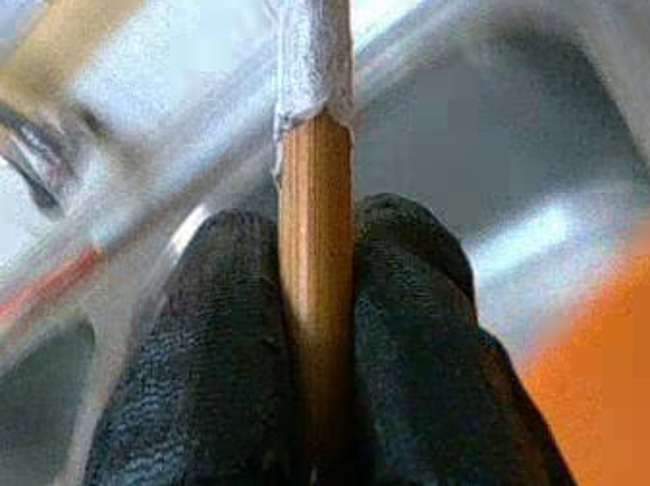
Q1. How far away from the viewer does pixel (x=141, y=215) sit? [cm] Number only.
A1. 59.6

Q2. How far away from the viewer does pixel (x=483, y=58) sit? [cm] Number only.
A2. 39.2

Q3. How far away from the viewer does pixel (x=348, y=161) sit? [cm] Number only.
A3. 8.1

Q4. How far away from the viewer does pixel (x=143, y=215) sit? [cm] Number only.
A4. 59.5

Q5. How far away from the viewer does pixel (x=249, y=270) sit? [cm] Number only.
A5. 7.7

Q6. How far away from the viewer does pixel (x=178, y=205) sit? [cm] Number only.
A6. 57.1

